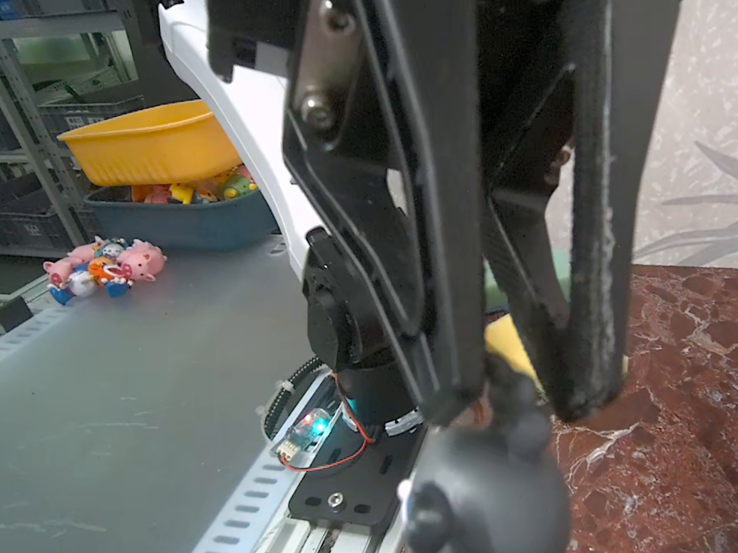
[request] Checking: how far is point (400, 327) from my camera right now, in cm?
[reply] Maybe 8.6 centimeters.
[request] Tell which is farther away: point (73, 305) or point (565, 521).
[reply] I think point (73, 305).
[request] What depth would a depth sensor at the camera report for point (210, 163), in cm?
[reply] Maybe 68.3 centimeters.
